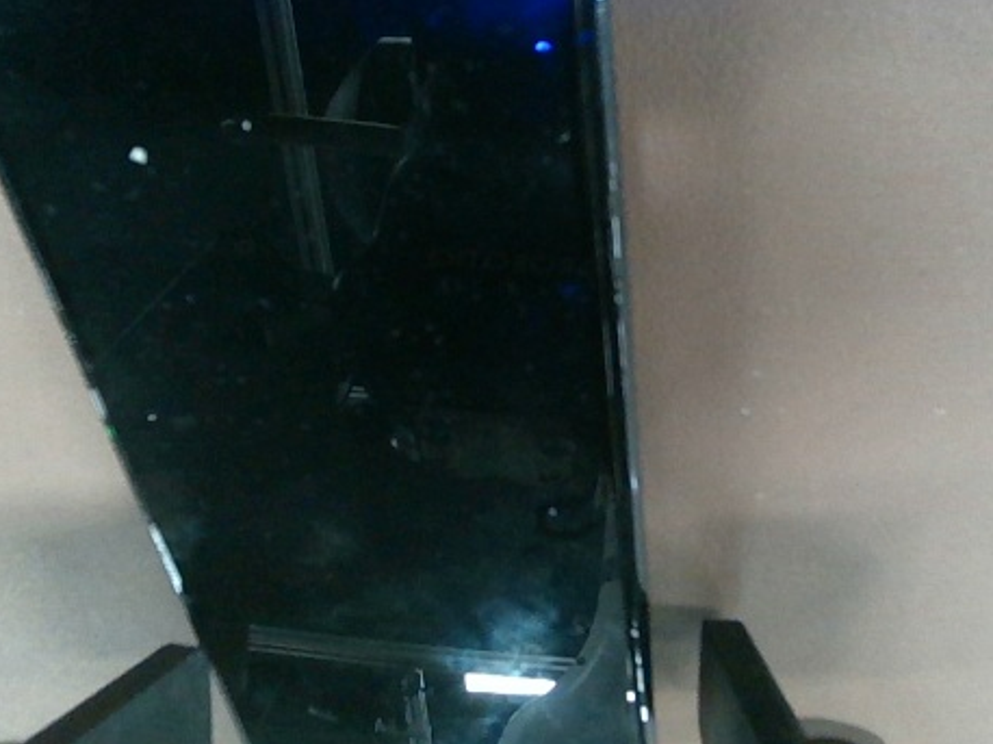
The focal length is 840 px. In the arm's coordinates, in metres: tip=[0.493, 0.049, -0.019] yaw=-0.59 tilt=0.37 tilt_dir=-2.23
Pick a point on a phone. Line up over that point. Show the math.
Phone: at (282, 59)
Going straight down, the gripper lands at: (461, 638)
Gap right in the picture ≈ -0.012 m
Gap up in the picture ≈ 0.115 m
Picture right, in the arm's axes = (cos(yaw), sin(yaw)) = (cos(-0.59), sin(-0.59)) = (0.831, -0.556)
Picture up, in the arm's axes = (-sin(yaw), cos(yaw)) = (0.556, 0.831)
Move = gap right × picture right + gap up × picture up = -0.012 × (0.831, -0.556) + 0.115 × (0.556, 0.831) = (0.054, 0.102) m
New position = tip + move = (0.493, 0.049) + (0.054, 0.102) = (0.547, 0.151) m
Length of the move = √(0.054² + 0.102²) = 0.115 m
Lined up to begin with (within 0.02 m)? 0.115 ≥ 0.02, so no
